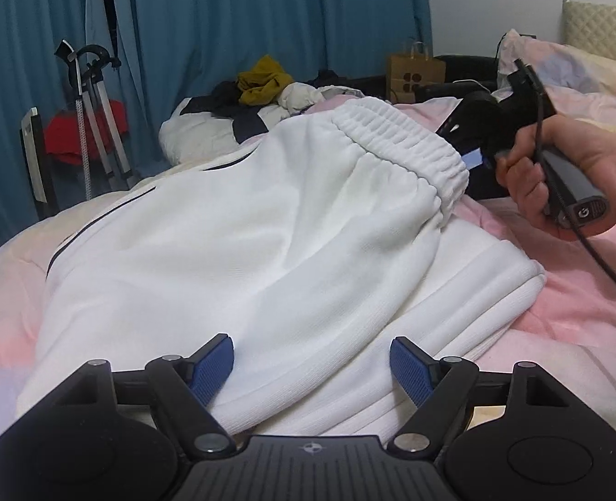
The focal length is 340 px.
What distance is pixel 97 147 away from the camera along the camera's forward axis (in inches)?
51.00

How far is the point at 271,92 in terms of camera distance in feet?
3.976

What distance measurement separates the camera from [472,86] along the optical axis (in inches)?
45.99

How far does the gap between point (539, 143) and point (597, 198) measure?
0.069 meters

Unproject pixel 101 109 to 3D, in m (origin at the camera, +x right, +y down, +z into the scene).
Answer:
(-0.832, -0.573, 1.127)

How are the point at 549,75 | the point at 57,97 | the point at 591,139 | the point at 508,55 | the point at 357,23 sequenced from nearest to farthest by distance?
the point at 591,139 → the point at 549,75 → the point at 508,55 → the point at 57,97 → the point at 357,23

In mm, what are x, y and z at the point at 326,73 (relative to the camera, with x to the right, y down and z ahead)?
(82, -792, 1401)

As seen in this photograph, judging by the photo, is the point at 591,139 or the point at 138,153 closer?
the point at 591,139

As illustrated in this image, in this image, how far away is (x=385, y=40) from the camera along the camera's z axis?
1.732 meters

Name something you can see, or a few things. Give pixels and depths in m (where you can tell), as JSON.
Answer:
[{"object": "tripod", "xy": [89, 111], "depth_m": 1.154}, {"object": "paper bag", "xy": [414, 71], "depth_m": 1.562}, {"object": "pastel duvet", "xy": [584, 300]}]

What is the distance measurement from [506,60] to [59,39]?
1906 millimetres

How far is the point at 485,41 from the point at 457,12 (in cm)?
26.7

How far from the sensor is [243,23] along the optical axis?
1.416 metres

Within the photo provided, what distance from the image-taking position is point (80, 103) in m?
1.081

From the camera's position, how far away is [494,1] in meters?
1.283

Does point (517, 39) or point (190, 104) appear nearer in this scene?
point (517, 39)

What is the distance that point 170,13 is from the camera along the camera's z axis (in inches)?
48.69

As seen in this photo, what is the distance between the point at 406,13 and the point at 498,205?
1.984 metres
